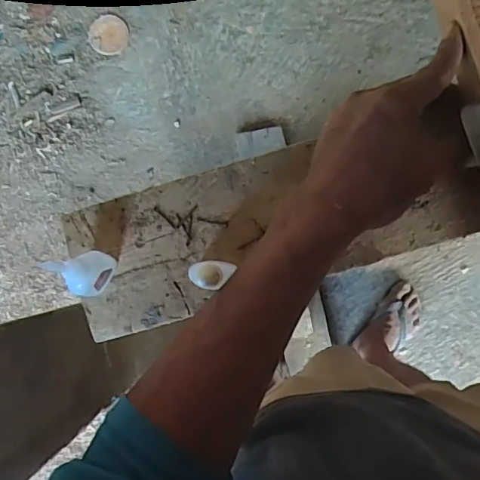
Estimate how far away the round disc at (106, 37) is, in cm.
126.7
